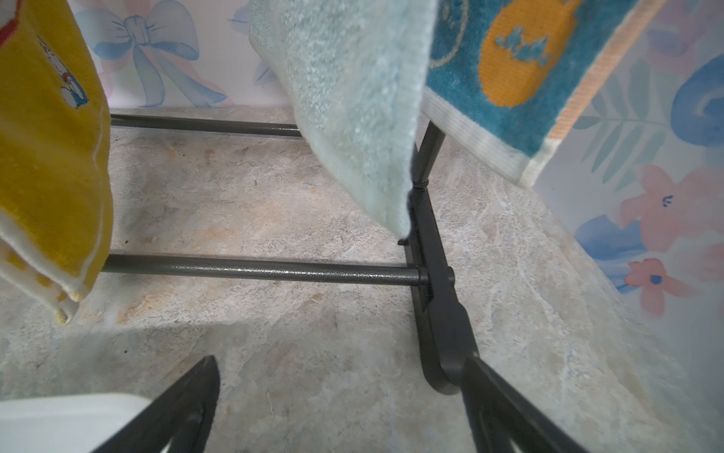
Please give the horizontal and the vertical move that line up the jaws with the blue bunny towel at (335, 51). Answer in millimetres. No need to be exact.
Left 5mm, up 101mm.

What's the approach-axis offset to the blue bunny towel at (335, 51) from the fingertips? Answer in millimetres. No need to be exact.
~55mm.

